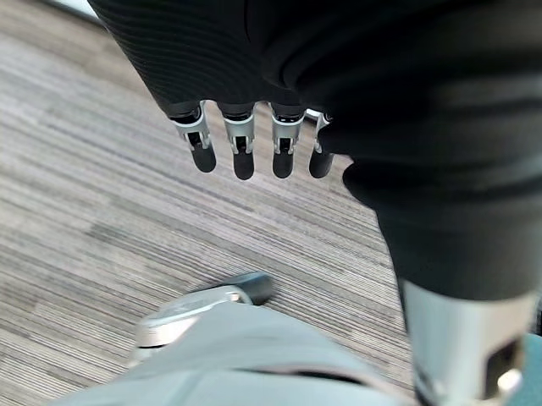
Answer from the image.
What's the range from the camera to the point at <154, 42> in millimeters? 72
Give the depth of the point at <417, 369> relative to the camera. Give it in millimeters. 81
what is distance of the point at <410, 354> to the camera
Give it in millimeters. 583
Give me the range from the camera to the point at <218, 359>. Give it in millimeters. 190
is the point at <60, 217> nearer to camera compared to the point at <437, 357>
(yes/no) no
